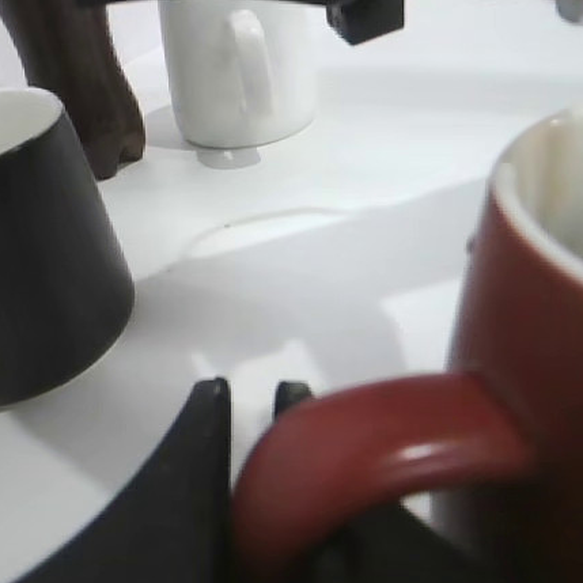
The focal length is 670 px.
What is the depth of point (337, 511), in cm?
6.9
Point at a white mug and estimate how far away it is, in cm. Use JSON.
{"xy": [235, 68], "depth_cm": 35.5}
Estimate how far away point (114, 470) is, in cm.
20.0
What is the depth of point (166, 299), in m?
0.271
